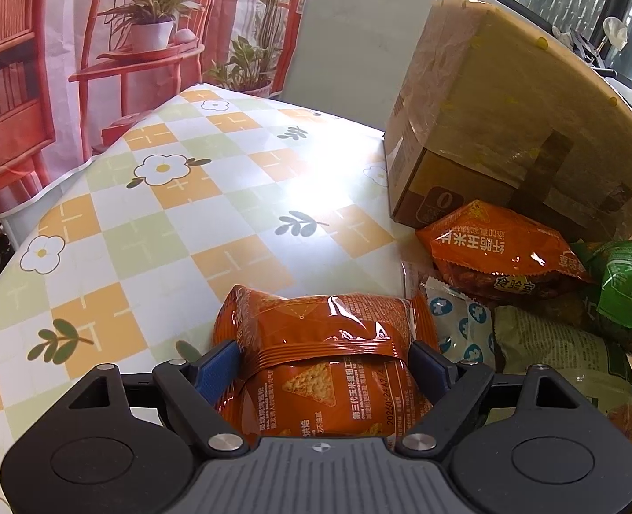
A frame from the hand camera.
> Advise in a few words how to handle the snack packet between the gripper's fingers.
Grip gently to avoid crushing it.
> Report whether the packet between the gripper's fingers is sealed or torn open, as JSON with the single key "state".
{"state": "sealed"}
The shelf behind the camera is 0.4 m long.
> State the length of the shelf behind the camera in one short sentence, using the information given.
The shelf behind the camera is 0.4 m long.
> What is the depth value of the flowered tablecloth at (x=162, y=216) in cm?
Approximately 22 centimeters
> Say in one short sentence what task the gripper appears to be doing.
The gripper seems to be picking up or putting down a packaged snack on a table.
